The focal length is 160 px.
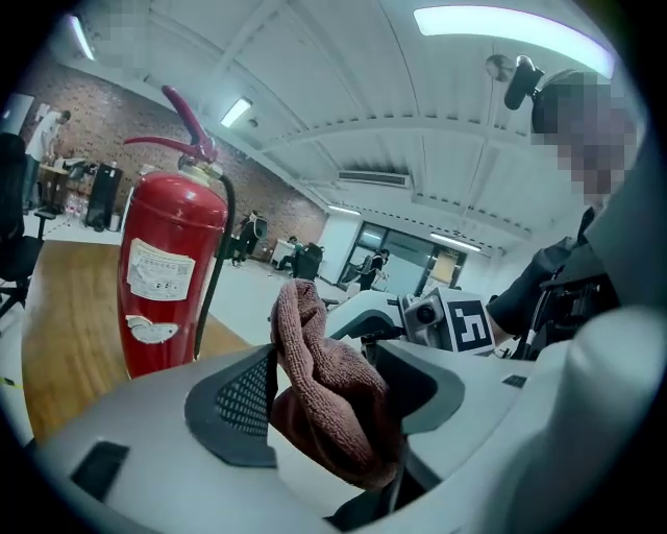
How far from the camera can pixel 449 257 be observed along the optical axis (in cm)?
396.3

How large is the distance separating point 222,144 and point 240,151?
1.481 feet

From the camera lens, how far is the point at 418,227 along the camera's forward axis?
428.9cm

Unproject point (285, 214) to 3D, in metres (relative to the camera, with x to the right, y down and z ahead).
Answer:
(-1.302, -1.382, 4.547)

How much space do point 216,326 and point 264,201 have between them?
4.109 meters

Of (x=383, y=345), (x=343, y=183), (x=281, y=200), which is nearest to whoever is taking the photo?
(x=383, y=345)

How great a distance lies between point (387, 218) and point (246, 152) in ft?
14.215

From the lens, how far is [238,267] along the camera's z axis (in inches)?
123.00

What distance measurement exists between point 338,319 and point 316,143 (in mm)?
3288

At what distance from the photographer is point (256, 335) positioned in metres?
1.504

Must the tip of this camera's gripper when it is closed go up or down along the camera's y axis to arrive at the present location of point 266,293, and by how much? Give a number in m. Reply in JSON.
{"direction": "down", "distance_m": 0.524}

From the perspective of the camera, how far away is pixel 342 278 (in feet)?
17.704

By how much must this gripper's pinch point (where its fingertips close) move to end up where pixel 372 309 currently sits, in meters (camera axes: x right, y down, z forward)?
(0.035, -0.006, 0.035)

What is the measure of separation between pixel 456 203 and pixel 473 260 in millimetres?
2180

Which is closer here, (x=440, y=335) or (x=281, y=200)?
(x=440, y=335)

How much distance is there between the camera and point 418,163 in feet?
6.612

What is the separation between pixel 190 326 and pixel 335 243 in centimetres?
543.1

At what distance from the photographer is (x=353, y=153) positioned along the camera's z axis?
8.355ft

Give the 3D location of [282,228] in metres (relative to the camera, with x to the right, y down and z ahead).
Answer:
(-1.389, -0.960, 4.670)

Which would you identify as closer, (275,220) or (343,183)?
(343,183)

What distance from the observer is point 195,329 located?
186 millimetres

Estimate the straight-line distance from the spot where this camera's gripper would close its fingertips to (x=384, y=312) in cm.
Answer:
6.1

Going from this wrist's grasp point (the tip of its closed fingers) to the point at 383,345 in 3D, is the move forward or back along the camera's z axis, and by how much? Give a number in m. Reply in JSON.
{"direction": "back", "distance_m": 0.020}

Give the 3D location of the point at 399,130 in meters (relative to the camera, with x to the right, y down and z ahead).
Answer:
(0.842, -1.530, 1.455)

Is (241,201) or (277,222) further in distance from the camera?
(277,222)

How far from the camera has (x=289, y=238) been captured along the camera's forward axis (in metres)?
4.971

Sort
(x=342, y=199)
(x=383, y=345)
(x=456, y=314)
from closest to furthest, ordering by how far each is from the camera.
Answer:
(x=383, y=345), (x=456, y=314), (x=342, y=199)
